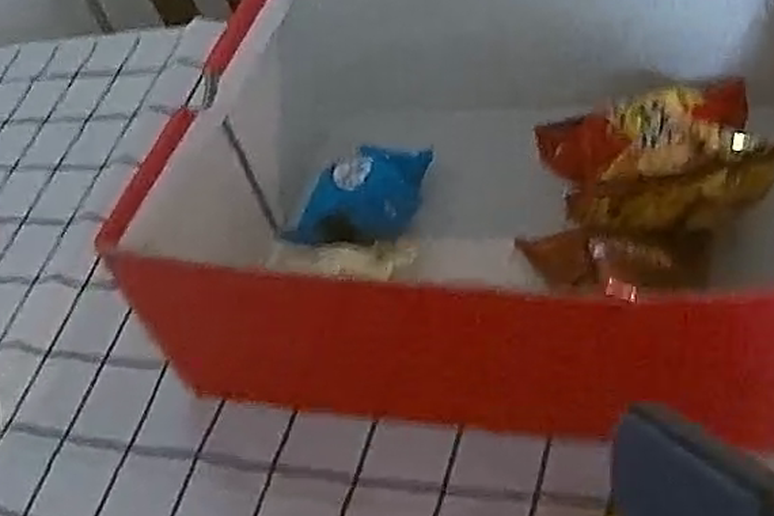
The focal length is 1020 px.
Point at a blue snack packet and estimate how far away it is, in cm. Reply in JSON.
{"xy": [367, 196], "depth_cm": 46.0}
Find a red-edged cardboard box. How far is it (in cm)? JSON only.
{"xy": [450, 42], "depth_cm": 52.6}
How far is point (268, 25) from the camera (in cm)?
51.4
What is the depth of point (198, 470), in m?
0.436
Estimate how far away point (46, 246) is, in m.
0.591
